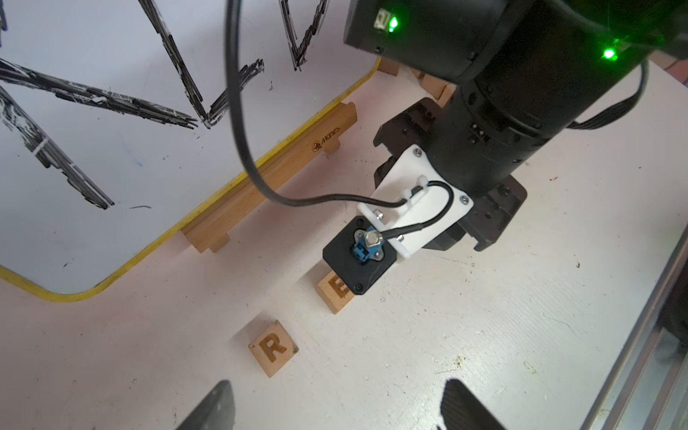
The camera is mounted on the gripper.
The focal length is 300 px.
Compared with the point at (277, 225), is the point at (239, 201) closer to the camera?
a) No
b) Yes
b
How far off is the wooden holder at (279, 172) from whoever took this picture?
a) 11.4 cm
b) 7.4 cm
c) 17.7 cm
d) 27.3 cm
d
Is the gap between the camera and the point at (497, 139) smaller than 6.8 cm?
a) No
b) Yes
a
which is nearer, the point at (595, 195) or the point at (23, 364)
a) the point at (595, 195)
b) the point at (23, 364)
b
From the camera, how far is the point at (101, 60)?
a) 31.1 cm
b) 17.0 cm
b
